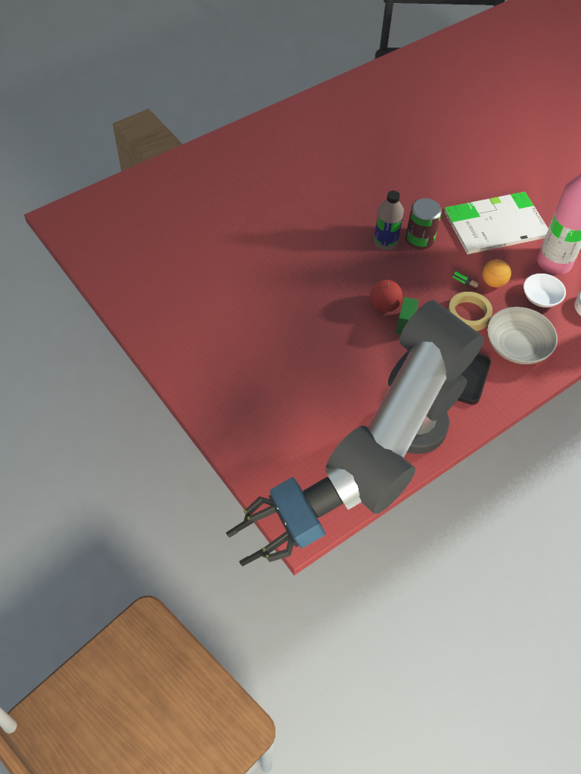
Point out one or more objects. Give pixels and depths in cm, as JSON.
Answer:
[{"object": "box", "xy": [406, 313], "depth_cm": 193.2}, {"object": "can", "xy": [423, 223], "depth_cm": 204.6}]

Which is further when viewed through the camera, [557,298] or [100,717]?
[557,298]

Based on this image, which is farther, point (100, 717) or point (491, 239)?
point (491, 239)

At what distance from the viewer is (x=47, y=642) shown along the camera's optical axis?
2.324 metres

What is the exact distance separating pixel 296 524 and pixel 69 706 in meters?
0.739

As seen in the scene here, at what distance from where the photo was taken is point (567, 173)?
2.295 meters

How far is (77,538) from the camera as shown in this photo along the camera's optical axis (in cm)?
249.7

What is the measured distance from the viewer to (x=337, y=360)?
192.8 cm

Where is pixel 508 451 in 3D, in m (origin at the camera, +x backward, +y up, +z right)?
(-2.700, -0.206, 0.696)

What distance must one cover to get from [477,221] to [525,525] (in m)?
0.957

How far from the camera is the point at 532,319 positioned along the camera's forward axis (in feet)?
6.496

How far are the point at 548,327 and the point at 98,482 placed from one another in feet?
4.650

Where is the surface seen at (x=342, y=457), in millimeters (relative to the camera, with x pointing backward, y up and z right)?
(-1455, -122, 89)

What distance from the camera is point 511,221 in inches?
85.41

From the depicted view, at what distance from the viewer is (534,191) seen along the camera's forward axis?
2.252 meters

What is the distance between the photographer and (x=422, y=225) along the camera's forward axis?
2.053 metres

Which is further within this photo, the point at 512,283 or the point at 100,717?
the point at 512,283

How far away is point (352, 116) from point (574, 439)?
1.240 metres
